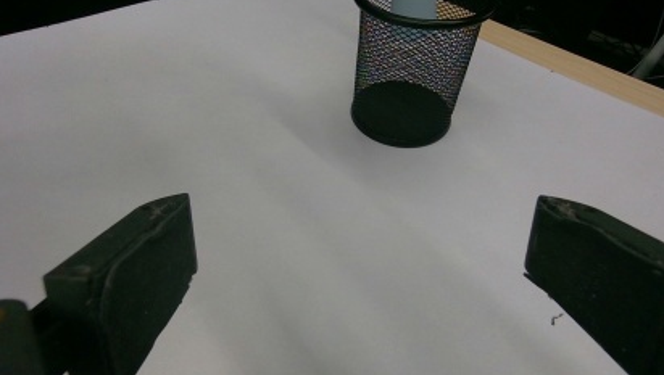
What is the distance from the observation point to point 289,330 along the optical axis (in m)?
0.18

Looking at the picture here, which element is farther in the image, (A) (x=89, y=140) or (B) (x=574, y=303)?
(A) (x=89, y=140)

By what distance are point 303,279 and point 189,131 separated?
6.30 inches

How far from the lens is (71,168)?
250 mm

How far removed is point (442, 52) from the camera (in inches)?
8.31

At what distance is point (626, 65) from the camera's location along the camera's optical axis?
1.43 m

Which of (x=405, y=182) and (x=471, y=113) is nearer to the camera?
(x=405, y=182)

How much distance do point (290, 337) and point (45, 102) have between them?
300 mm

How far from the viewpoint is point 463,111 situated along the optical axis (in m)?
0.30

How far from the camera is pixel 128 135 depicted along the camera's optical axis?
0.896ft

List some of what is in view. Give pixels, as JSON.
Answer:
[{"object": "mesh cup", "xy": [415, 68]}, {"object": "handle", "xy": [415, 0]}]

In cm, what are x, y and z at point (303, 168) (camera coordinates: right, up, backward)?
(-2.0, 1.4, -25.3)

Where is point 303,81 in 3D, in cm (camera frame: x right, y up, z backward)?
(-2.6, 10.0, -32.7)

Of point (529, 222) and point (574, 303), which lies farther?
point (529, 222)

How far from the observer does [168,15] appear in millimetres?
415

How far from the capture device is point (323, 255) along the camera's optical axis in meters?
0.21

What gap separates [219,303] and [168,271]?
4.87 inches

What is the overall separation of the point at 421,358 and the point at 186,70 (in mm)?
317
